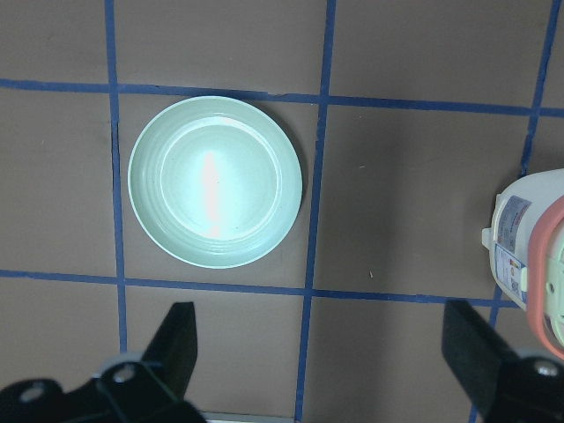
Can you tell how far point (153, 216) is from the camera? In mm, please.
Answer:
493 mm
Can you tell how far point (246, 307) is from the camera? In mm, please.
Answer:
522 mm
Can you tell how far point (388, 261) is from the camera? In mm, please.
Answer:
506 mm
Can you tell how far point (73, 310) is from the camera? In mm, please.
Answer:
527 mm
